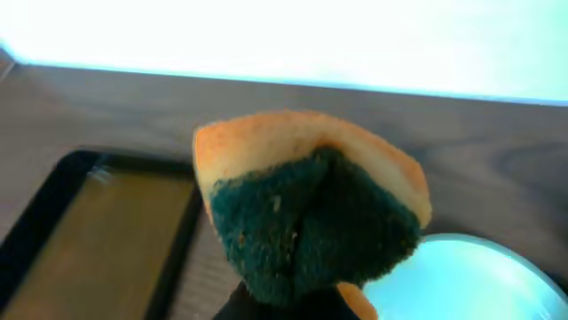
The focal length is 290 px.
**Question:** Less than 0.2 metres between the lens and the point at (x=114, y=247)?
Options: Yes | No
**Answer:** No

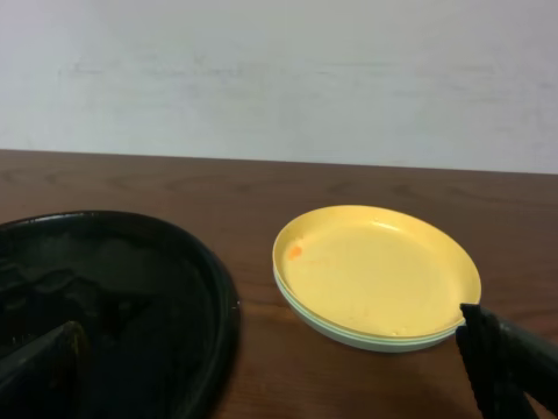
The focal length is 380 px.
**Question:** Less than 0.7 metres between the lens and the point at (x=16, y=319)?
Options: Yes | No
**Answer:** Yes

